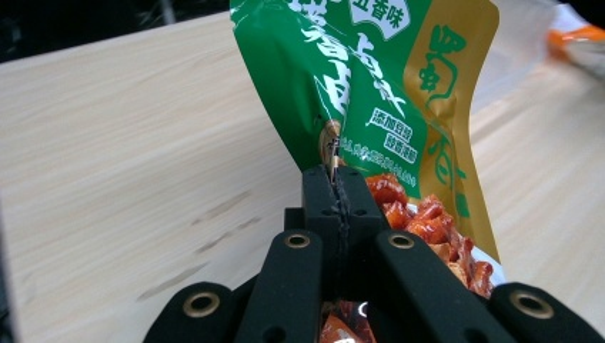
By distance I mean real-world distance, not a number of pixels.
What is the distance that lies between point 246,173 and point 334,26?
16.0cm

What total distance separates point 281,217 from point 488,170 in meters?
0.20

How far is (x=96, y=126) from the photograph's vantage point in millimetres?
301

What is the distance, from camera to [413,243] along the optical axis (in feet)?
0.23

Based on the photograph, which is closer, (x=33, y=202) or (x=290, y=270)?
(x=290, y=270)

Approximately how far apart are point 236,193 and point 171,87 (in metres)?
0.17

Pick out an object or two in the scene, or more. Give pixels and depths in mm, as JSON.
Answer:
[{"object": "bag", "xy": [371, 92], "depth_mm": 137}]

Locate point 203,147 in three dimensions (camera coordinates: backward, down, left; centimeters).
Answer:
(-29.1, -2.2, 9.3)

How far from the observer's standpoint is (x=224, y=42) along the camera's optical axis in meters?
0.41

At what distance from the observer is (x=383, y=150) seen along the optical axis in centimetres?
14.3

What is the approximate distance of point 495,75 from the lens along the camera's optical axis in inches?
15.85

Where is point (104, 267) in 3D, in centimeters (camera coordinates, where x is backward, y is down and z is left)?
(-21.3, 6.7, 13.7)

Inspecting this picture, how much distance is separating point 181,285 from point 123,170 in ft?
0.40

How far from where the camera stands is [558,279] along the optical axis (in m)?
0.23

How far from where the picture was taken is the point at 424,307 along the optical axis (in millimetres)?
52

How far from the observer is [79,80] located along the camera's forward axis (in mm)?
344

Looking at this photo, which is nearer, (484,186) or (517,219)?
(517,219)
